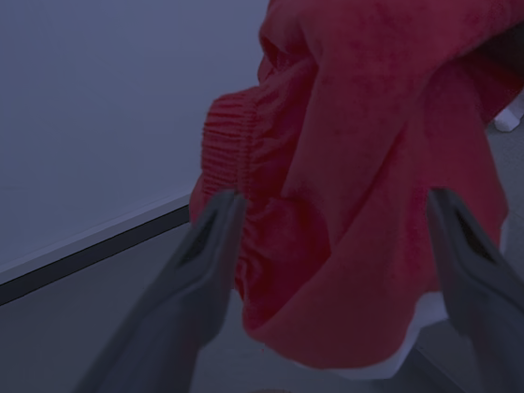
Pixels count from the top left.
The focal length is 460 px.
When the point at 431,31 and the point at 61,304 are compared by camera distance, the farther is the point at 61,304.
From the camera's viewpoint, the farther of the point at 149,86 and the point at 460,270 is the point at 149,86.
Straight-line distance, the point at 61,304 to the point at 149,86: 37cm.
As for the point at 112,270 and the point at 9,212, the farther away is the point at 112,270.
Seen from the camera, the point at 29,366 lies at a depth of 69cm.
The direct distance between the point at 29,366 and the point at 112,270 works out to 19cm.
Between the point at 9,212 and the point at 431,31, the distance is 73cm.
